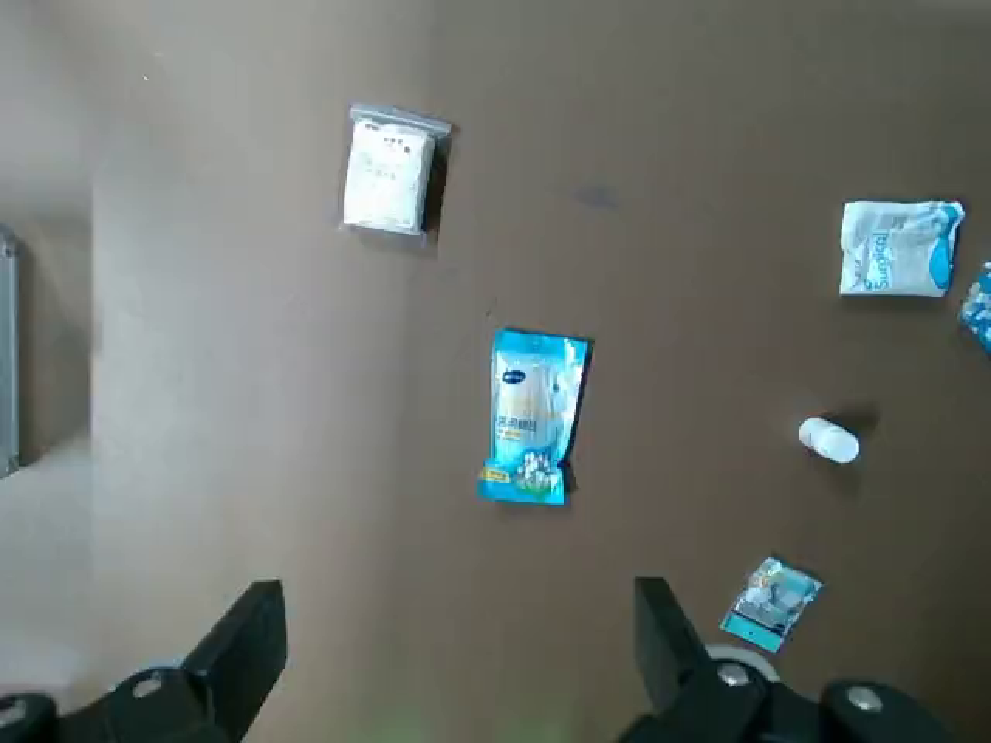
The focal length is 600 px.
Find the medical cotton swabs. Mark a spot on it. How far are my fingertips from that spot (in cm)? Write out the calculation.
Where the fingertips would meet: pixel (464, 584), depth ≈ 15.6 cm
Medical cotton swabs: pixel (538, 415), depth ≈ 60.8 cm
Ahead = object depth - fingertip depth = 60.8 - 15.6 = 45.2 cm
Right of the fingertips ≈ 5.0 cm
Down from the fingertips ≈ -1.3 cm
Straight-line distance = √(ahead² + right² + down²) = √(45.2² + 5.0² + (-1.3)²) = 45.5 cm
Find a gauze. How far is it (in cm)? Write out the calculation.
Pixel: (389, 174)
Opposite edges: (385, 231), (403, 110)
Apparent span = √((403 - 385)² + (231 - 110)²) = 122 px
True span ≈ 11.5 cm
Depth = focal length · true span / apparent span = 600 · 11.5 / 122 = 56.6 cm
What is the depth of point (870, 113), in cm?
56.5
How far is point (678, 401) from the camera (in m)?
0.617
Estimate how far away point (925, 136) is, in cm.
56.9
